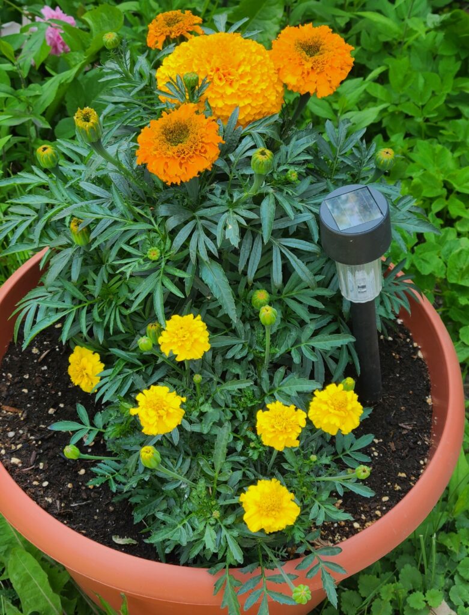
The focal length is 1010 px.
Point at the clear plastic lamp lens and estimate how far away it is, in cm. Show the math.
Location: (360, 281)
Endpoints: (338, 283), (381, 279)
Size in pixels = √((381 - 338)² + (283 - 279)²) = 43 px
Actual size ≈ 3.7 cm
Depth = focal length × actual size / size in pixels = 1010 × 3.7 / 43 = 86.9 cm
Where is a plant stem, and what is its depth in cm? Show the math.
Location: (267, 348)
Endpoints: (266, 369), (268, 325)
Size in pixels = √((268 - 266)² + (369 - 325)²) = 44 px
Actual size ≈ 4.0 cm
Depth = focal length × actual size / size in pixels = 1010 × 4.0 / 44 = 91.8 cm
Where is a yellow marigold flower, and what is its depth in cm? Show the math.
Location: (229, 75)
Endpoints: (173, 51), (283, 98)
Size in pixels = √((283 - 173)² + (98 - 51)²) = 120 px
Actual size ≈ 10.7 cm
Depth = focal length × actual size / size in pixels = 1010 × 10.7 / 120 = 90.1 cm
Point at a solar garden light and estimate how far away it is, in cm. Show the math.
Location: (360, 266)
Endpoints: (350, 185), (372, 400)
Size in pixels = √((372 - 350)² + (400 - 185)²) = 216 px
Actual size ≈ 18.1 cm
Depth = focal length × actual size / size in pixels = 1010 × 18.1 / 216 = 84.6 cm
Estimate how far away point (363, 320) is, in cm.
93.3
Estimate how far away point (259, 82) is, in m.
0.903
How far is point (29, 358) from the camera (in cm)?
109.5
